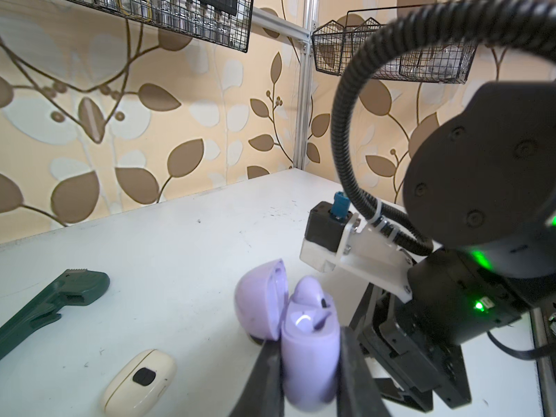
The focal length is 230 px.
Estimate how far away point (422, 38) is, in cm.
6.1
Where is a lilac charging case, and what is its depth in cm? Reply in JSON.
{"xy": [301, 319], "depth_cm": 8.0}
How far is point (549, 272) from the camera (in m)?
0.094
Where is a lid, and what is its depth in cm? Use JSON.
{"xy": [261, 290], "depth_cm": 8.0}
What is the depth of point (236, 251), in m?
0.419
